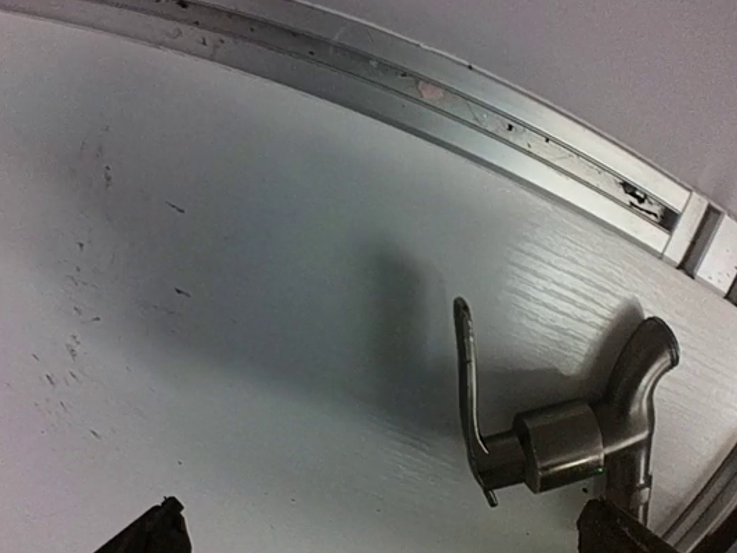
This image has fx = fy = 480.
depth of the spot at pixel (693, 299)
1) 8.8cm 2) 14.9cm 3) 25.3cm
2)
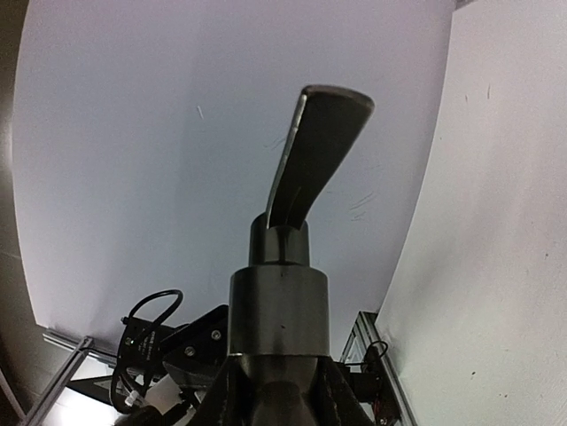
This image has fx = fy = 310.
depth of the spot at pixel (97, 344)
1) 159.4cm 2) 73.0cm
2)
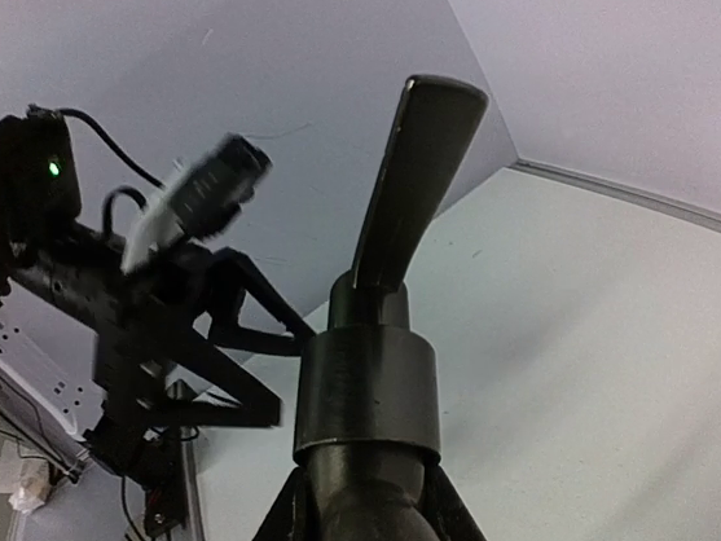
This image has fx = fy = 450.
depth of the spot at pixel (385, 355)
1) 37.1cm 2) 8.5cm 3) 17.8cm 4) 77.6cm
2)
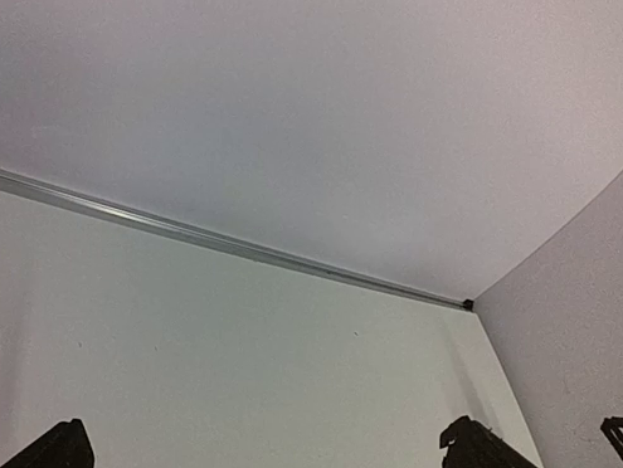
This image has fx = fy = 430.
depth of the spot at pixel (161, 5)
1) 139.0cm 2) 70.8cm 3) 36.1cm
3)
